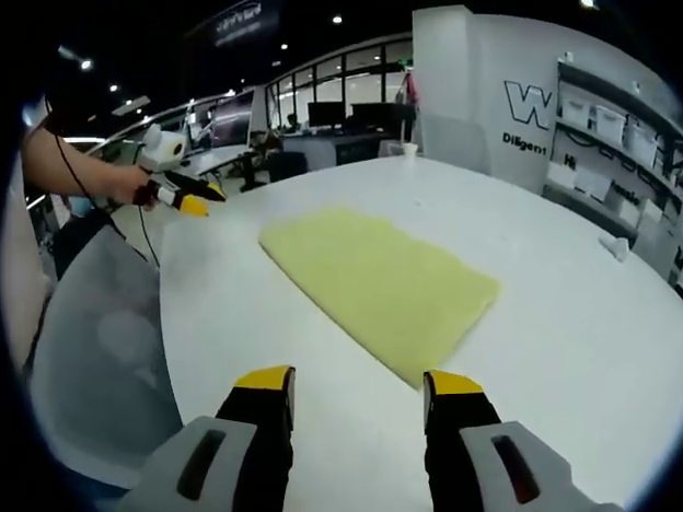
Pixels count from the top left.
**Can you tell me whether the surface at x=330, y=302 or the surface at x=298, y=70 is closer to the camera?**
surface at x=330, y=302

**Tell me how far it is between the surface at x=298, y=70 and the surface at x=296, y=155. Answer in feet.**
12.2

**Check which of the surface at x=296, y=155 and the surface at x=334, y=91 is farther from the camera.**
surface at x=334, y=91

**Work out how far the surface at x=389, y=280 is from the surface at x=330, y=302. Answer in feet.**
0.3

